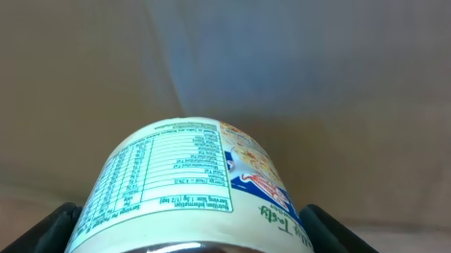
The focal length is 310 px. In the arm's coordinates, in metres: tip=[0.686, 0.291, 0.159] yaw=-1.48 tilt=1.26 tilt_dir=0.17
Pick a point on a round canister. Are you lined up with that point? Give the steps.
Round canister: pixel (192, 195)
Where the gripper would land, going straight down: (197, 221)
Offset right in the image ~ 0.005 m
Offset up in the image ~ -0.008 m (measured parallel to the ground, though from here the point appears above the landing spot)
Image right, in the arm's axes = (cos(yaw), sin(yaw)) = (cos(-1.48), sin(-1.48)) = (0.091, -0.996)
Image up, in the arm's axes = (-sin(yaw), cos(yaw)) = (0.996, 0.091)
Move = offset right * image right + offset up * image up = 0.005 * (0.091, -0.996) + (-0.008) * (0.996, 0.091) = (-0.008, -0.006) m
Goal = tip + move = (0.686, 0.291) + (-0.008, -0.006) = (0.678, 0.285) m
Distance to move = sqrt((-0.008)**2 + (-0.006)**2) = 0.010 m
Lined up (within 0.02 m)? 0.010 < 0.02, so yes
